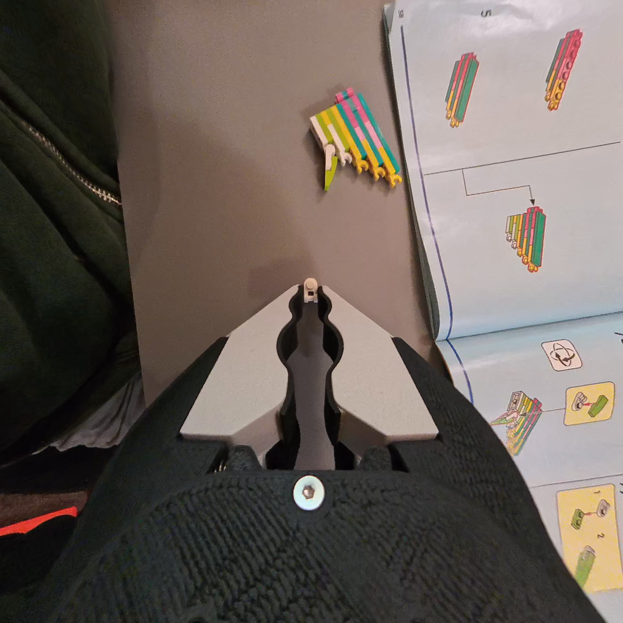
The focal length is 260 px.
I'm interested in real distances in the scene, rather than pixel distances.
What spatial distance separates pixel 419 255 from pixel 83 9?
0.686ft

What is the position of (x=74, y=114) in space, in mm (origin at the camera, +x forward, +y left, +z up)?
(134, 121, 101)

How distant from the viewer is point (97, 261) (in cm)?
14.8

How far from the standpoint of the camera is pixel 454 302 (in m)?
0.146

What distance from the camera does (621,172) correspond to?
0.149 meters

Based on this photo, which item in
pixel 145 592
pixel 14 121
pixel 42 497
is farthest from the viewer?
pixel 42 497

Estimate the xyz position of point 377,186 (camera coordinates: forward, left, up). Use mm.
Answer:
(155, -39, 74)

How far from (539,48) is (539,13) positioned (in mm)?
17

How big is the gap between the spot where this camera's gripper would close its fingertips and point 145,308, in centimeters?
9.9

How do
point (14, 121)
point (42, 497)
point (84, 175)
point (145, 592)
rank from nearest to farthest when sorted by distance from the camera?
point (145, 592), point (14, 121), point (84, 175), point (42, 497)

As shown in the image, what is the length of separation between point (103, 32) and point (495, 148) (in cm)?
22.9

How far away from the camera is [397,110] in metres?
0.152

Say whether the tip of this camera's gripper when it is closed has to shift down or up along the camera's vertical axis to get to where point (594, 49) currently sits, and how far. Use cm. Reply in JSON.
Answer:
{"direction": "up", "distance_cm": 13.1}

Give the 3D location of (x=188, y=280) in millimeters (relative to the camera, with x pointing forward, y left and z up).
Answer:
(155, 73, 19)

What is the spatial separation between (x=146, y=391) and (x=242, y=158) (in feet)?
0.492

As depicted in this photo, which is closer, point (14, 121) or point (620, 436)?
point (14, 121)

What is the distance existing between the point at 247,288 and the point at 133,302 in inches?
2.66

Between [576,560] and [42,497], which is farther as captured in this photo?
[42,497]

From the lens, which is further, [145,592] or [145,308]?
[145,308]

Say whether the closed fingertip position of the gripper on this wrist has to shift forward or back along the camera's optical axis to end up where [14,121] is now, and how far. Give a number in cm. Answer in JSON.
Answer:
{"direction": "back", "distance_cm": 4.3}

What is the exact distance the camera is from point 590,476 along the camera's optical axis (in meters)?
0.154

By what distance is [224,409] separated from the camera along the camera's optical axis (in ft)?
0.232

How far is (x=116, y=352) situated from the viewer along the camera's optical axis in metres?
0.182

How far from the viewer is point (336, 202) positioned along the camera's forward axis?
155 millimetres

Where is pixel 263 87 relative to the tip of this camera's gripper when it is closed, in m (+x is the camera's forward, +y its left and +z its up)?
(0.000, 0.028, 0.118)

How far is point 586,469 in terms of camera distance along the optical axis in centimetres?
15.3

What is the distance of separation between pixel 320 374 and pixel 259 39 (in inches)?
7.85
